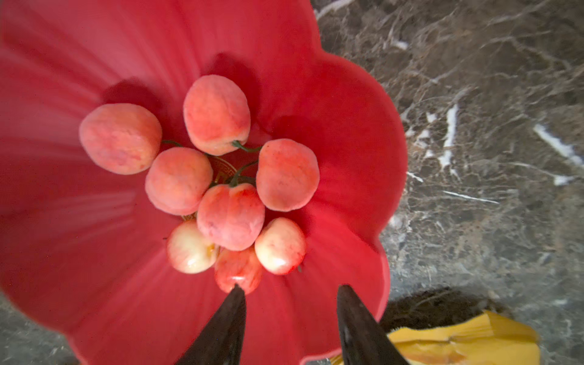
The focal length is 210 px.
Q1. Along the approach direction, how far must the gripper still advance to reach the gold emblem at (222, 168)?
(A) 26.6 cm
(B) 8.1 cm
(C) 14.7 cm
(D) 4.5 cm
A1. B

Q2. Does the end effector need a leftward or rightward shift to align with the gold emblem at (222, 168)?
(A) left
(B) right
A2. A

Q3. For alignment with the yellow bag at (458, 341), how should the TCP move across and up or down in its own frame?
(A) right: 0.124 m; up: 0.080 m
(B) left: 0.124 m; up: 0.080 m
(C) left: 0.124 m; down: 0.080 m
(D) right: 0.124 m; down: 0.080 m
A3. D

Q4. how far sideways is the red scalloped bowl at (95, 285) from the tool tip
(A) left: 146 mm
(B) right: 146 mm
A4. A

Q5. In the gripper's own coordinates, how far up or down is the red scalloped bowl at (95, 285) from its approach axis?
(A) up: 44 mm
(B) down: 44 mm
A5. B

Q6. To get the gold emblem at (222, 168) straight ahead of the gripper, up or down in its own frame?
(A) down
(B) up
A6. B

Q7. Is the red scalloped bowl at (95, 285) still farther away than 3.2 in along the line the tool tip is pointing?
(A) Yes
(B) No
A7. B

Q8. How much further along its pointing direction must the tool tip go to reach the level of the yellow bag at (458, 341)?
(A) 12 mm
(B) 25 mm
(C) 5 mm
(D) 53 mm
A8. B

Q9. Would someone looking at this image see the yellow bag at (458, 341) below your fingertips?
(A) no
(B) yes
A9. B

